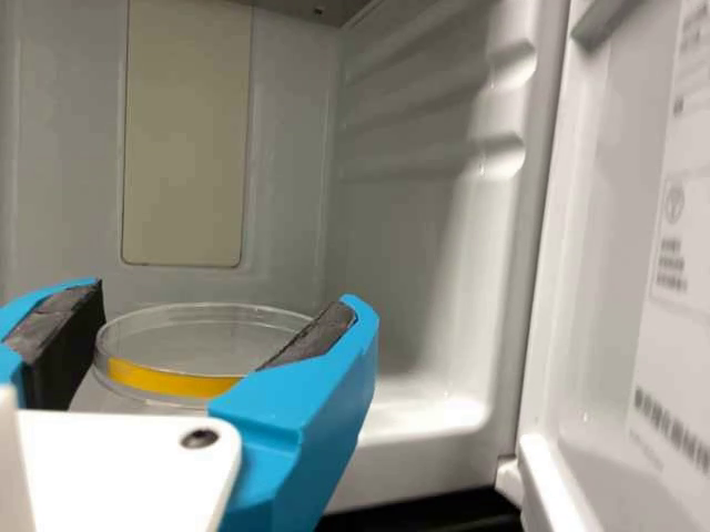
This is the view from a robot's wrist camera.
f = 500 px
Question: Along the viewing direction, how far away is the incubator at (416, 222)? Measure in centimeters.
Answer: Depth: 32.7 cm.

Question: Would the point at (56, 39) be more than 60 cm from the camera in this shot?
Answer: No.

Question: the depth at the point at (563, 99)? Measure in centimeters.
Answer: Estimated at 19.9 cm.

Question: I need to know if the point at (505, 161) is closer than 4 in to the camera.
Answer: No.

